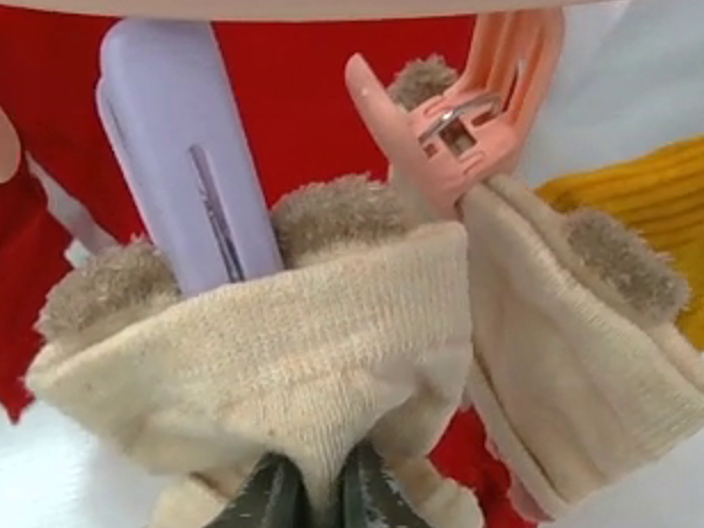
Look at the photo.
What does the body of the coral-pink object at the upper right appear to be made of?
It appears to be made of plastic.
Distance of the point at (220, 163) relative to the lilac peg at (177, 140) in centimeters? Number only.
0.7
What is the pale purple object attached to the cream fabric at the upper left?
It is a clothes peg.
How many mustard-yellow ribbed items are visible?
Only one
